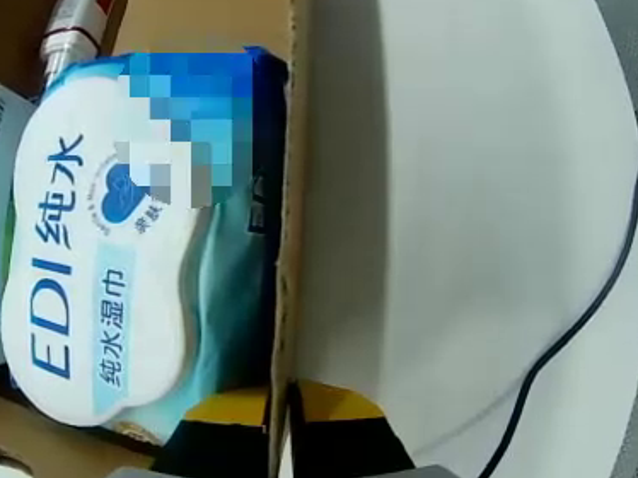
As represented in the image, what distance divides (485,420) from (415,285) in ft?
0.236

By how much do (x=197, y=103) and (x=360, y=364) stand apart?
0.112 meters

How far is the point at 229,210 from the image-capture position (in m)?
0.093

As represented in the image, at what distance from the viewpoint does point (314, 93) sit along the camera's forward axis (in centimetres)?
14.7

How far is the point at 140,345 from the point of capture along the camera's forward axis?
81 millimetres

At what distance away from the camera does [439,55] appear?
147 millimetres

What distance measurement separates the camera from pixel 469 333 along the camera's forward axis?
5.42 inches

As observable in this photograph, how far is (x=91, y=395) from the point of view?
3.19 inches

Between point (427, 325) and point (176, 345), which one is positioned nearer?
point (176, 345)

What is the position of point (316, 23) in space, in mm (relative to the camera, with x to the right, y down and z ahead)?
(1, -102, 151)

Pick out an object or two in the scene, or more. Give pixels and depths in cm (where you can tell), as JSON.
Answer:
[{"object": "black cable", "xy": [587, 318]}, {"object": "white round table", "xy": [476, 67], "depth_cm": 14.6}, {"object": "blue-and-white wet wipes pack", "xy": [135, 255], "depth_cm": 8.2}]

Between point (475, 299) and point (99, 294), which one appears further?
point (475, 299)

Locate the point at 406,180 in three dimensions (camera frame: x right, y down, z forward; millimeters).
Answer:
(36, -24, 143)

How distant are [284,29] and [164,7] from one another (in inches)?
2.78

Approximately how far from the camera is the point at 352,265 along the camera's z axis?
14.1 cm

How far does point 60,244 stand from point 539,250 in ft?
0.589

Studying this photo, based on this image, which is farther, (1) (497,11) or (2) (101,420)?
(1) (497,11)

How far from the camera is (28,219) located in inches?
3.27
